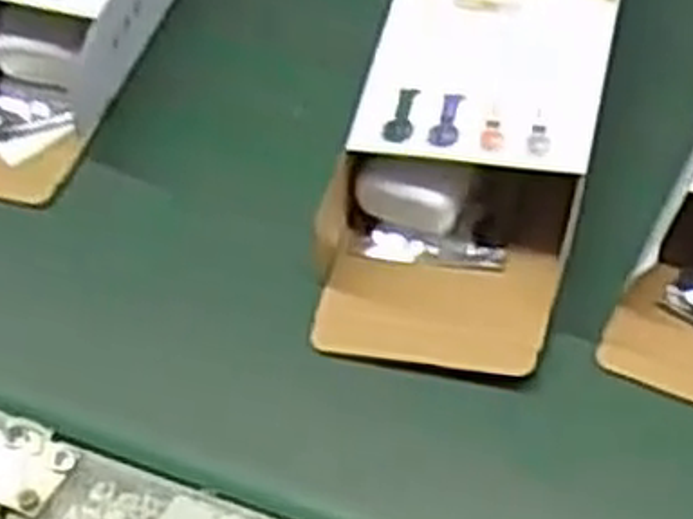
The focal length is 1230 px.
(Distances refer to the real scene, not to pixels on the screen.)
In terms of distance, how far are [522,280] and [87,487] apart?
19.1 cm

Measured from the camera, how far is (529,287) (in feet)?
1.671

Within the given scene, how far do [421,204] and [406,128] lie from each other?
0.104ft

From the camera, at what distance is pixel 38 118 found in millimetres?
592

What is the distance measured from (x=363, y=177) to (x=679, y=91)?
0.161 m

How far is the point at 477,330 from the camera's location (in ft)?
1.643

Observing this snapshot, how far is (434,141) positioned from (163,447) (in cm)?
16.1

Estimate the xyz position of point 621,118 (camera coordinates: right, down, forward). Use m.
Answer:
(0.127, -0.066, 0.569)

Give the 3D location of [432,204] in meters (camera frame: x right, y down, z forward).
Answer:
(0.036, -0.023, 0.518)

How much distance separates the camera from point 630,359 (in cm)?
49.3

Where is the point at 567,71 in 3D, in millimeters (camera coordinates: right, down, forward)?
(93, -79, 519)

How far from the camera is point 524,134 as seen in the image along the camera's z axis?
0.500 metres

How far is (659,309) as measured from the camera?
1.661 feet

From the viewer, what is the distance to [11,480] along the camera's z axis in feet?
1.579

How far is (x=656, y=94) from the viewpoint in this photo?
57.3 cm

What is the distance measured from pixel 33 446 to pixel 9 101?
0.178 meters

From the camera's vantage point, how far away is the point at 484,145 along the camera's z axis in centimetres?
49.9
